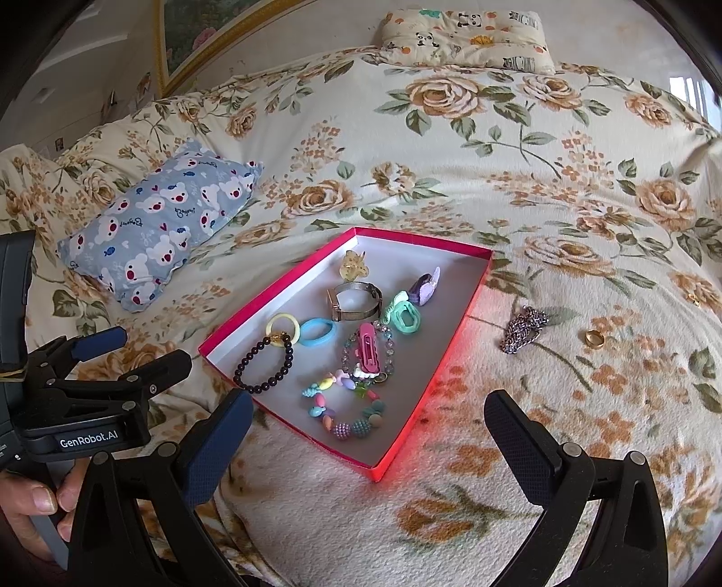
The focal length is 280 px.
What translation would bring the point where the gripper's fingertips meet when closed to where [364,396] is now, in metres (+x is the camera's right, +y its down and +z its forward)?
(-0.002, 0.029, 0.075)

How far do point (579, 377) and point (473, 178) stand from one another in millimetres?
468

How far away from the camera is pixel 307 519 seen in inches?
5.19

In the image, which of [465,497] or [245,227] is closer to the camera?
[465,497]

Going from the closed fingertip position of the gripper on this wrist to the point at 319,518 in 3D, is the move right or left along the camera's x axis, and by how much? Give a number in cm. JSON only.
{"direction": "left", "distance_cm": 2.9}

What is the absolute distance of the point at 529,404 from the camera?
0.539 feet

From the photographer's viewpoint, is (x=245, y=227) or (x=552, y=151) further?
(x=245, y=227)

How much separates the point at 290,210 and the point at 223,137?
0.42 m

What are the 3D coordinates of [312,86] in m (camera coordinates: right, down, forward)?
(-0.136, -0.562, 0.523)

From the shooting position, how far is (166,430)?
0.23m

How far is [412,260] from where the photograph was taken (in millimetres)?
349

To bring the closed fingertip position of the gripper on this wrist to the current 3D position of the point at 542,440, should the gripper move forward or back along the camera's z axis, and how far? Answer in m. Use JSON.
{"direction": "back", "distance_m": 0.064}

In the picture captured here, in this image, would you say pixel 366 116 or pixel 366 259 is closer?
pixel 366 259

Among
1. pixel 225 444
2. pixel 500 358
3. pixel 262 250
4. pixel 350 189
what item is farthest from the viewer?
pixel 350 189

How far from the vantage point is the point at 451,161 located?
501mm

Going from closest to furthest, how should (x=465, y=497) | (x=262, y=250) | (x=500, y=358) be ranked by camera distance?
1. (x=465, y=497)
2. (x=500, y=358)
3. (x=262, y=250)

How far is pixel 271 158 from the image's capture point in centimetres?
64.2

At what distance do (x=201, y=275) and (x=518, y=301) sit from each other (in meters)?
0.53

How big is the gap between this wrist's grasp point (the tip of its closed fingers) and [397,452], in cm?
6.6

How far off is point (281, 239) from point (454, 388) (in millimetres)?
430

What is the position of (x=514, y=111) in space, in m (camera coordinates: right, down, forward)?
(0.311, -0.417, 0.410)

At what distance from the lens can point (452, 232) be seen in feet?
1.36

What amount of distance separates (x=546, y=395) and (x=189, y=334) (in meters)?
0.42

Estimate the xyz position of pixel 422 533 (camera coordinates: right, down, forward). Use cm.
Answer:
(3.1, 12.2, 11.4)

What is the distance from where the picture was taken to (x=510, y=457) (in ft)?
0.25

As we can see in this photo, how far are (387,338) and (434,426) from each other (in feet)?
0.31

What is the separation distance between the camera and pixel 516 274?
30.4 cm
